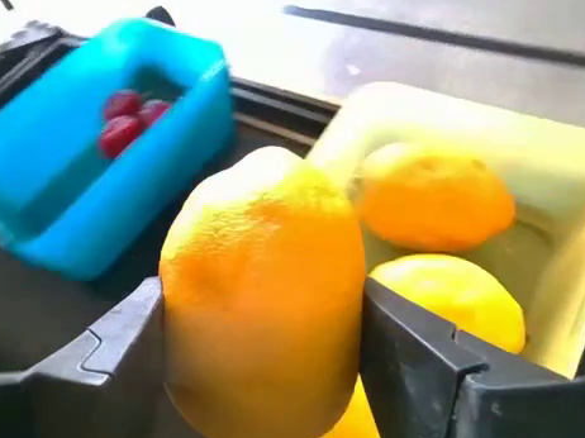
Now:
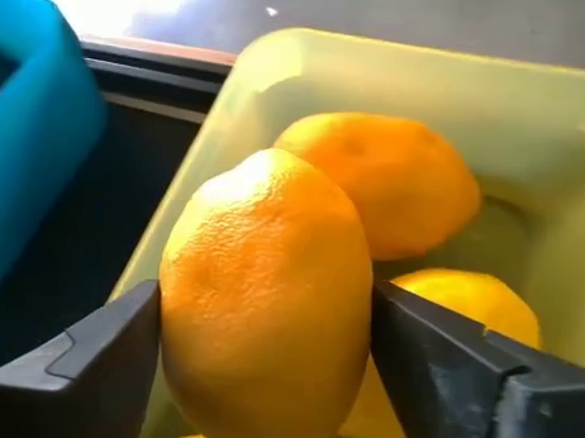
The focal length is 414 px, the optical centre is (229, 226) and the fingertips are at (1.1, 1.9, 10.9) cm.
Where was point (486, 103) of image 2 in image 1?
[526, 149]
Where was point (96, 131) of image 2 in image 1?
[224, 139]
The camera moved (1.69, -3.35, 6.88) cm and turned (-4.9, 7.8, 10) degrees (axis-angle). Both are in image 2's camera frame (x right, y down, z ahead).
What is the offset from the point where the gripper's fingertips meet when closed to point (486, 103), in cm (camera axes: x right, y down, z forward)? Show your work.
In image 1: (526, 149)
Lens distortion: small
Without the rotation = (526, 149) rotated by (4.9, -7.8, -10) degrees = (435, 76)
Disparity in x = 435 − 486 = -51 px
Pixels from centre = 435 − 229 = 206 px
Depth = (focal length × move right − pixels from centre × move ahead) / disparity = (414 × 1.69 − 206 × 6.88) / (-51) = (699.66 − 1417.28) / (-51) = -717.62 / (-51) = 14.1 cm
Right of the camera ≈ 8.9 cm
Down from the camera ≈ -4.3 cm
From the fingertips = (right, down, depth) − fingertips = (8.9, -4.3, 14.1) − (1.1, 1.9, 10.9) = (7.8, -6.2, 3.2) cm
Between the fingers? no
